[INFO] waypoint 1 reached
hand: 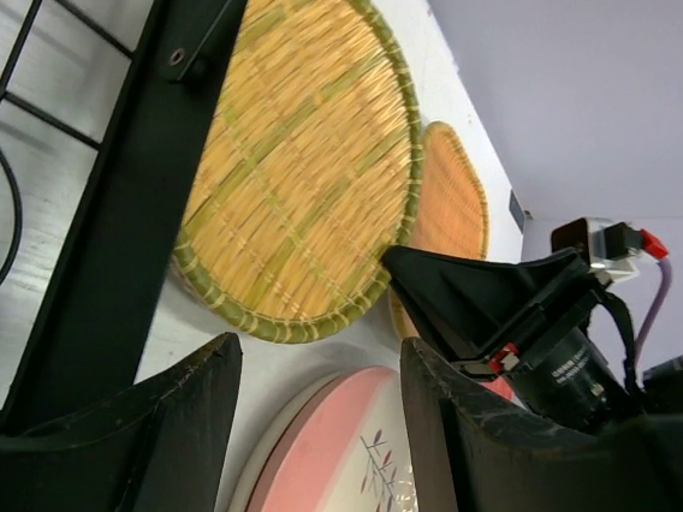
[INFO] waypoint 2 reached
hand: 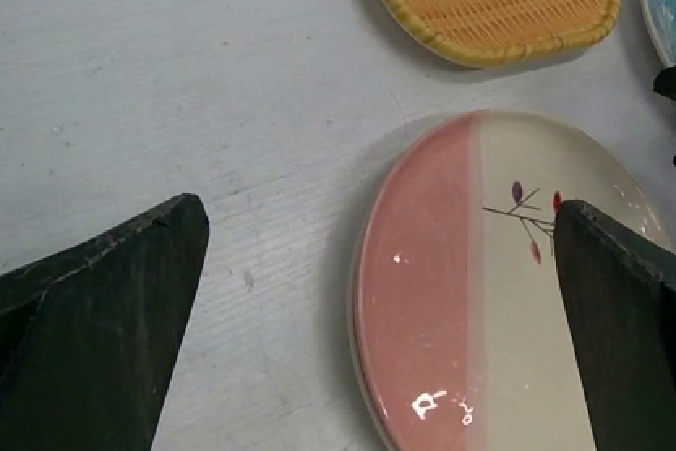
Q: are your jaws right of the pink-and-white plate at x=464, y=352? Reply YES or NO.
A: NO
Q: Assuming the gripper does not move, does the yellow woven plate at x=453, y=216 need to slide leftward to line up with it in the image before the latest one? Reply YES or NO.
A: YES
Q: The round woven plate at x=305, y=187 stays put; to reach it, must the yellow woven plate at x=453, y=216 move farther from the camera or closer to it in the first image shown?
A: closer
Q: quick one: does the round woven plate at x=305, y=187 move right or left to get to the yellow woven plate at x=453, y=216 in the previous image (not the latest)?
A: right
